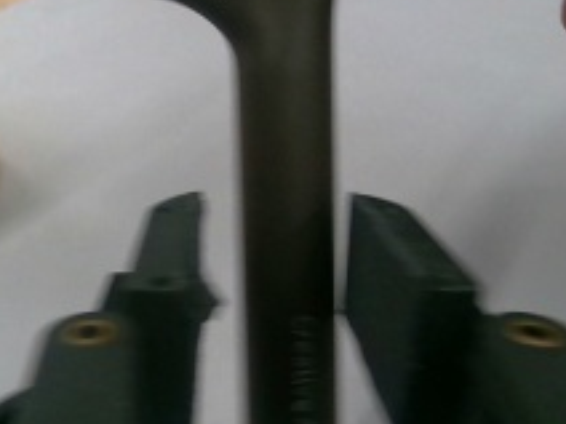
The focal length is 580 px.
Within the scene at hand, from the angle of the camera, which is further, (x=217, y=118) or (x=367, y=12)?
(x=367, y=12)

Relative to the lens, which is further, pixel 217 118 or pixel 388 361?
pixel 217 118

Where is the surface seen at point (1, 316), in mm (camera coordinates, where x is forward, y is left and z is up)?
(199, 102, -38)

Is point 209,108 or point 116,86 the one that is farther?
point 116,86

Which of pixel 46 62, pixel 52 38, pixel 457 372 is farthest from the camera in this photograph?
pixel 52 38

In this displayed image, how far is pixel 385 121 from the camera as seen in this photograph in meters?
0.29

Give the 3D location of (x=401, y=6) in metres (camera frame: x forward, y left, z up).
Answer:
(0.399, -0.077, 0.136)

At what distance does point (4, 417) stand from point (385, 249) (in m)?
0.06

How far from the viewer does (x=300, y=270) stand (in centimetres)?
9.0

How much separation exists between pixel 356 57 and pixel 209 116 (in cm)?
9.9

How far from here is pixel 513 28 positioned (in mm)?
364

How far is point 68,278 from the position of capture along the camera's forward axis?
213mm

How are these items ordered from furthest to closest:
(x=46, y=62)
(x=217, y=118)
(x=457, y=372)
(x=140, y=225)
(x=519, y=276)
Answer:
(x=46, y=62), (x=217, y=118), (x=140, y=225), (x=519, y=276), (x=457, y=372)

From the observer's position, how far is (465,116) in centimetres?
29.4

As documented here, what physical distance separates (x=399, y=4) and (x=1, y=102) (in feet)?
0.86

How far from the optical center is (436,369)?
7.8 cm

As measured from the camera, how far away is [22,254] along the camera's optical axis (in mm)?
224

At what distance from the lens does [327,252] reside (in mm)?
92

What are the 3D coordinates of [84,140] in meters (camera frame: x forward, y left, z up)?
(0.290, 0.102, 0.037)

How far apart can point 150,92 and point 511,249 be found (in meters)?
0.21

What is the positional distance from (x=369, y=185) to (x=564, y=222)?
7.4 centimetres

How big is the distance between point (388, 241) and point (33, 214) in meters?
0.20

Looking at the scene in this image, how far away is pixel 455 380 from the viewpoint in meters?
0.08
